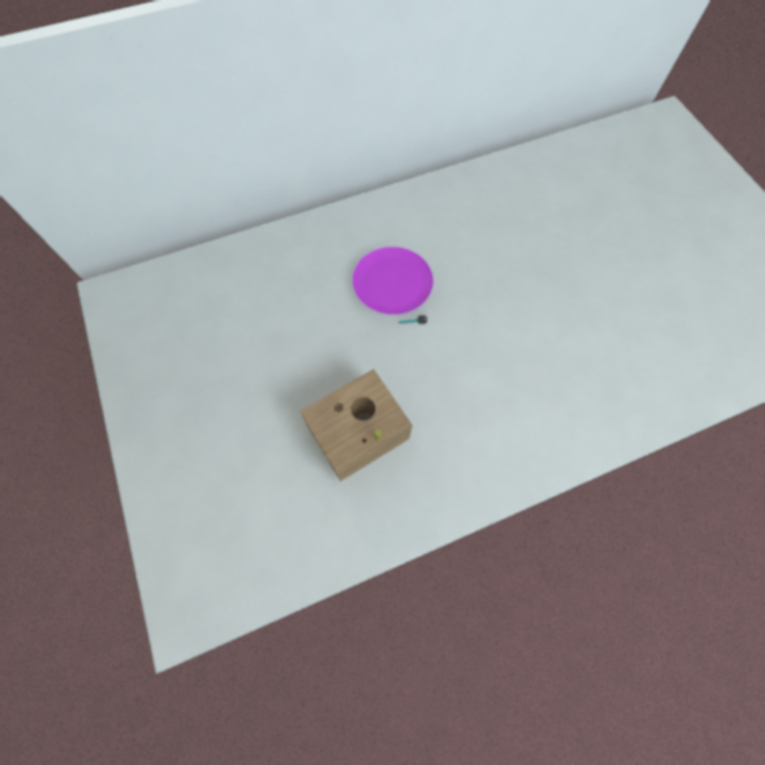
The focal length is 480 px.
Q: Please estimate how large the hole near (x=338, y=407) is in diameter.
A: ~0.6 inches.
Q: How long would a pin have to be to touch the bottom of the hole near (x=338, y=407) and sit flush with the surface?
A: ~0.4 inches.
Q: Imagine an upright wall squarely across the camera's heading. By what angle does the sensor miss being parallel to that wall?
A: ~67 degrees.
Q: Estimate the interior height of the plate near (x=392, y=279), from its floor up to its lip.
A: ~0.4 inches.
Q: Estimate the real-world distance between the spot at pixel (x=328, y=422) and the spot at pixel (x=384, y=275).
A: ~12.7 inches.
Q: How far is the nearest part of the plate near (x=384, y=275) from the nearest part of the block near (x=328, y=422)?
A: ~5.2 inches.
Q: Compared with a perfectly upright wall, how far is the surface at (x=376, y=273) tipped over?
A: ~90 degrees.
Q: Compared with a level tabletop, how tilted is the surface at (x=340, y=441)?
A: ~0 degrees.
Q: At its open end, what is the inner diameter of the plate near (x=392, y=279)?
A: ~5.7 inches.
